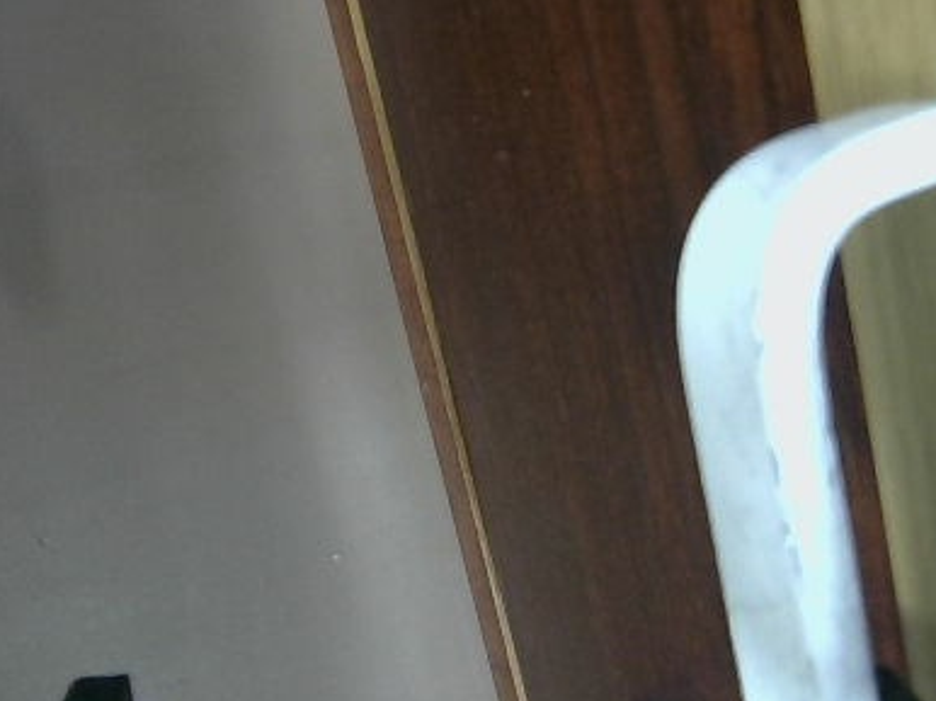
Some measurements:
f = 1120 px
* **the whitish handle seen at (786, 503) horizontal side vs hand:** right
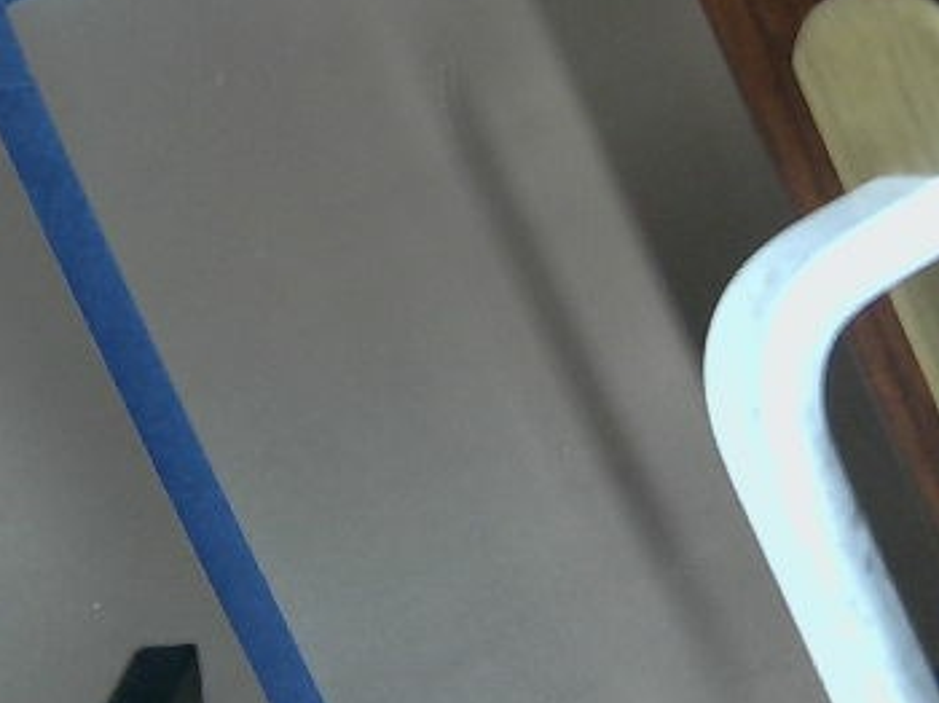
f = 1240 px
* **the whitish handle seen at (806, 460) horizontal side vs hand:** right
